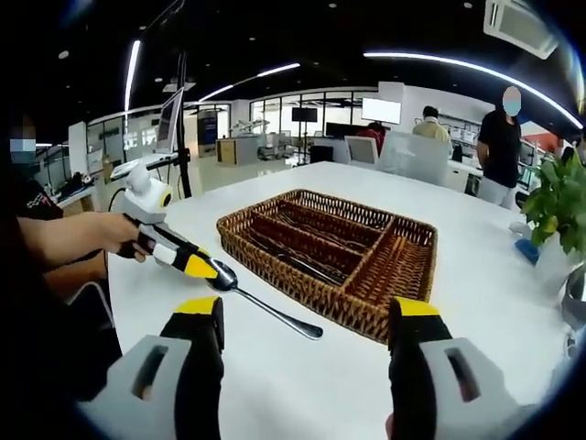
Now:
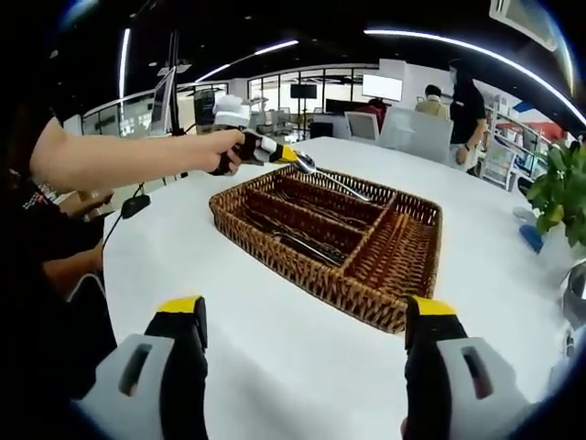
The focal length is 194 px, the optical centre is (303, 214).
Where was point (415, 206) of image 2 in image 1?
[412, 229]
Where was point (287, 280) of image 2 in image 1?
[292, 299]
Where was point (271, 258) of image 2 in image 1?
[277, 278]
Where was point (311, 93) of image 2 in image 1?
[312, 117]
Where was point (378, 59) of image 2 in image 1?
[377, 81]
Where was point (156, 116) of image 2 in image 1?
[162, 134]
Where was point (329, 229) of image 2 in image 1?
[330, 252]
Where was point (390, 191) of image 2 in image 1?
[388, 215]
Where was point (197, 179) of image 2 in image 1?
[202, 199]
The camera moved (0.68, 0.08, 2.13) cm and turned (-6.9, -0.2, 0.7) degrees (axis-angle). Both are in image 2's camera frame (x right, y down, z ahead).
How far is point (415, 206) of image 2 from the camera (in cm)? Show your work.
Same point in image 1: (412, 229)
Lens distortion: too large to triangulate
Estimated depth ~ 33.5 cm
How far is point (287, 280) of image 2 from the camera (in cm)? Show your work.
Same point in image 1: (292, 299)
Lens distortion: too large to triangulate
Estimated depth ~ 23.6 cm
